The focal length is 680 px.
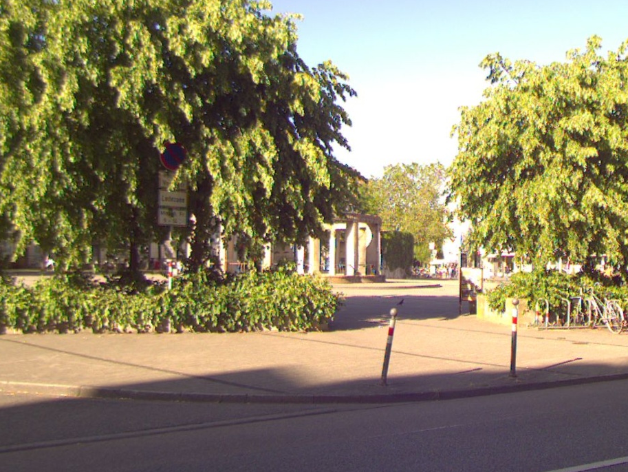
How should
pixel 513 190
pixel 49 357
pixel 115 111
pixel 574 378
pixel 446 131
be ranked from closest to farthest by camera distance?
pixel 574 378 < pixel 49 357 < pixel 115 111 < pixel 513 190 < pixel 446 131

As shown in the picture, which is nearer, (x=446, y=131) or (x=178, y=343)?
(x=178, y=343)

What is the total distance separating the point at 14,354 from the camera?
10.8 metres

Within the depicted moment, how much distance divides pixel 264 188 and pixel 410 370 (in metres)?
5.01

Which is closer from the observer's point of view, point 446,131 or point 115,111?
point 115,111

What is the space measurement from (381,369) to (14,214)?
6.94 m

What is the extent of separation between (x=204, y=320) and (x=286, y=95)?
4.70 metres

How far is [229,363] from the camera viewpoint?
982 cm

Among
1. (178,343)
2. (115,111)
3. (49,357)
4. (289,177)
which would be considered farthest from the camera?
(289,177)

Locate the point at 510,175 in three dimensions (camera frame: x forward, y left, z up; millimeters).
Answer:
(16141, -4802, 1437)

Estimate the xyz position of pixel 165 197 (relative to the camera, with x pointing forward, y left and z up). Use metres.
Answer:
(14.09, 2.87, 0.73)

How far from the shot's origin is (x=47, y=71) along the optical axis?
12358 mm

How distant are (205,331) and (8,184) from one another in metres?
4.28

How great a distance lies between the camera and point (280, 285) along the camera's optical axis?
14.6 metres

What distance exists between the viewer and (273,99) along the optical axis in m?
14.6

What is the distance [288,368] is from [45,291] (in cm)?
640

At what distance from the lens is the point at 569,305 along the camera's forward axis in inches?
609

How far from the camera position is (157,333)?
521 inches

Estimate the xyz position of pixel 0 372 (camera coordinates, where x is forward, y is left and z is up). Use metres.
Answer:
(9.26, 3.90, -1.67)

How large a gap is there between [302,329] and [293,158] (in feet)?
11.4

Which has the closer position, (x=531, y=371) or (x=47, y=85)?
(x=531, y=371)

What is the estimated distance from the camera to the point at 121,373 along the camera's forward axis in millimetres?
9285

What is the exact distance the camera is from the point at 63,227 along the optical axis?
42.5 ft
